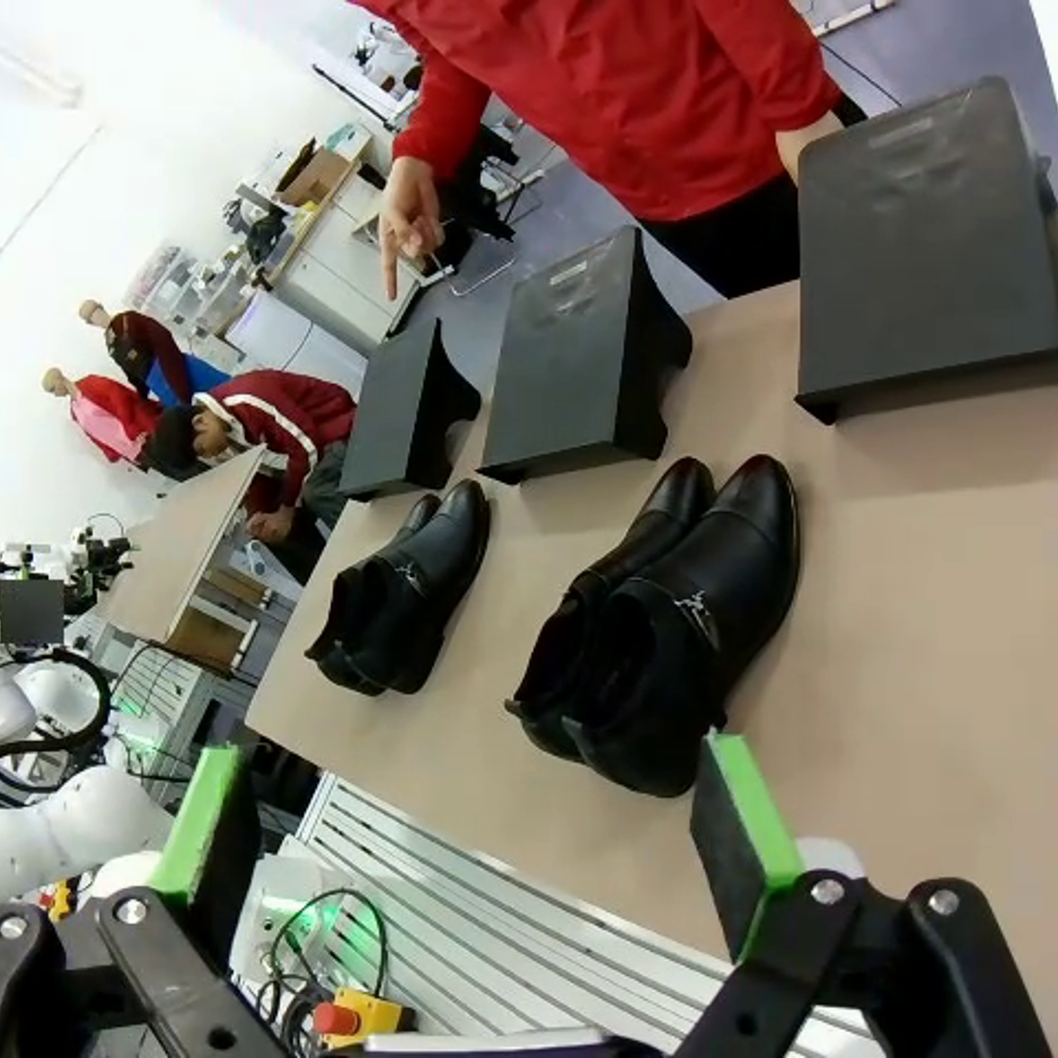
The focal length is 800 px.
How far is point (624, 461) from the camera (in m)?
0.778
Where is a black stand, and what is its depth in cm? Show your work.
Location: (417, 395)
Edges: (398, 490), (439, 323)
Span in pixels = √((439 - 398)² + (490 - 323)²) = 172 px
True span ≈ 24.3 cm
Depth = focal length × true span / span in pixels = 800 × 24.3 / 172 = 113.0 cm
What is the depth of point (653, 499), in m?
0.648
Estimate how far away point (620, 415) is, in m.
0.716
